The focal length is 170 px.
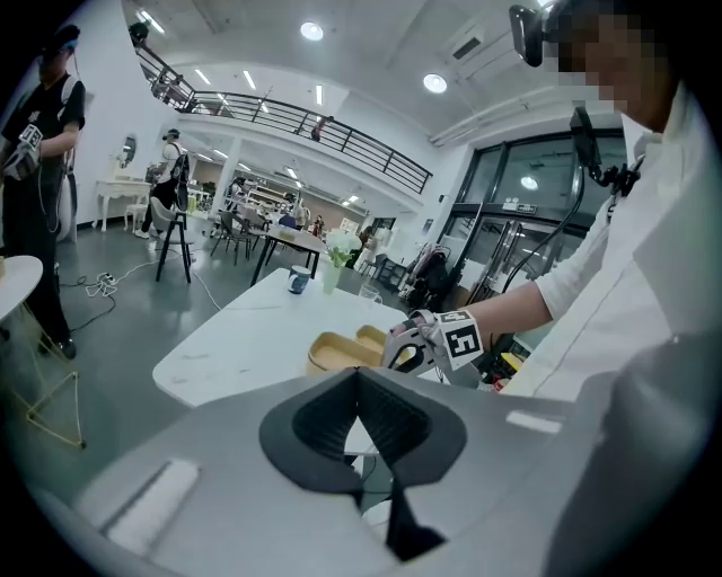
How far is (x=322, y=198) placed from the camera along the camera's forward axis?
4294 millimetres

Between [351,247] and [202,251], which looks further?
[202,251]

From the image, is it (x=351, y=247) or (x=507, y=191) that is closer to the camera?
(x=351, y=247)

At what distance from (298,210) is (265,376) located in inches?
163.70

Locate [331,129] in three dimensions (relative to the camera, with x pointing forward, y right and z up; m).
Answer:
(2.873, -0.581, 3.340)

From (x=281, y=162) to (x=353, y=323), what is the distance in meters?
4.612

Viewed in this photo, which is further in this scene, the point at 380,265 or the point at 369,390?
the point at 380,265

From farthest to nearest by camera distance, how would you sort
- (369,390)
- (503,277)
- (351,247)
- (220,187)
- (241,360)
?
(220,187) → (503,277) → (351,247) → (241,360) → (369,390)

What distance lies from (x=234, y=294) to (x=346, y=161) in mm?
3283

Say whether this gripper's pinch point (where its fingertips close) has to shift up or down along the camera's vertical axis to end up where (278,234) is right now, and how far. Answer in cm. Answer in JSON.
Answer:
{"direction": "up", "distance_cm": 51.9}

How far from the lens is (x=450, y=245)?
115.46 inches

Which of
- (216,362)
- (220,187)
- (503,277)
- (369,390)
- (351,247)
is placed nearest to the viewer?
(369,390)

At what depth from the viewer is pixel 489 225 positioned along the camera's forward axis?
2.342 m

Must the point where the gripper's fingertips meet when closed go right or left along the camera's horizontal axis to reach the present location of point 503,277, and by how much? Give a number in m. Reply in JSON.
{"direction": "right", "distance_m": 2.065}

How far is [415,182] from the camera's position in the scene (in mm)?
3473

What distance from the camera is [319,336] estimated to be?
0.374m

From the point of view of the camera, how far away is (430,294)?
2.942m

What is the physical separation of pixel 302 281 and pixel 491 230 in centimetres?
303.8

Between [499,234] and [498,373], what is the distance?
200.7cm

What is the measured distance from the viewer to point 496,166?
220.4 cm

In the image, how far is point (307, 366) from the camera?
12.75 inches

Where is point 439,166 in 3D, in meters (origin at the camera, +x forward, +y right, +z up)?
(3.249, 1.870, 2.736)

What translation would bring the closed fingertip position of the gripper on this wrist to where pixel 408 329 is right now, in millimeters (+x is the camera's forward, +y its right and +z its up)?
(205, 89, -34)

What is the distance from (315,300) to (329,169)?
12.312 ft

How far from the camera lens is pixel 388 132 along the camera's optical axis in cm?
299.5

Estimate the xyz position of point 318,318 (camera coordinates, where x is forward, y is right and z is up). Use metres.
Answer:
(0.534, -0.127, -0.109)

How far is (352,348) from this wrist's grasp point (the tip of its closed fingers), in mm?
312
